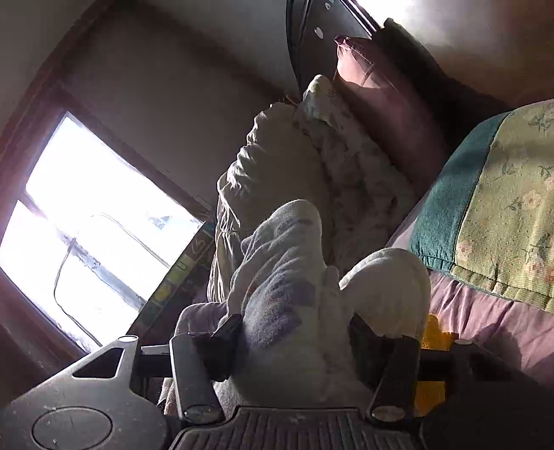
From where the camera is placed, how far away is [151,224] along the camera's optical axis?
176.6 cm

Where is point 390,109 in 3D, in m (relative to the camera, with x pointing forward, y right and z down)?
(0.503, 0.193, -0.204)

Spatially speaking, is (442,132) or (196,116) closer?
(442,132)

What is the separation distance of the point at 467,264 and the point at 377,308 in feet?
0.531

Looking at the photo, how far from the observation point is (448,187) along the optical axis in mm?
306

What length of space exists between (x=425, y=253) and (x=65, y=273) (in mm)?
2202

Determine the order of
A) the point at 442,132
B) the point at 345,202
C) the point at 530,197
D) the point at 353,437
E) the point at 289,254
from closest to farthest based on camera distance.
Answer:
the point at 353,437 < the point at 289,254 < the point at 530,197 < the point at 442,132 < the point at 345,202

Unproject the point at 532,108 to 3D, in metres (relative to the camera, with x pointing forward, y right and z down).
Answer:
(0.224, 0.250, -0.123)

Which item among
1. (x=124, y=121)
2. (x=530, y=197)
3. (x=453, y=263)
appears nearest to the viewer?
(x=530, y=197)

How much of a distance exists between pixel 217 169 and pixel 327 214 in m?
1.105

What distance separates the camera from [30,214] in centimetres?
177.4

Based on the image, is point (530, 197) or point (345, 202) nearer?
point (530, 197)

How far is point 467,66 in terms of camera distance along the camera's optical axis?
34.3 cm

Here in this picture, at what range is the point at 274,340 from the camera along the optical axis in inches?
3.80

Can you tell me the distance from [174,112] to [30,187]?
123.9cm

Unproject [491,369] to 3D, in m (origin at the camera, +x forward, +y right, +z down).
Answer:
(0.063, 0.056, 0.037)

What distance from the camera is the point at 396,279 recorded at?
137 mm

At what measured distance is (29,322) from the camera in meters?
1.779

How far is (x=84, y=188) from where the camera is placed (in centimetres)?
175.1

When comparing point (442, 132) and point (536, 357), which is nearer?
point (536, 357)

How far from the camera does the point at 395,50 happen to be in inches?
18.16

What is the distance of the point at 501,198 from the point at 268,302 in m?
0.236

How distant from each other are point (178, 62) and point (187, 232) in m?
1.008
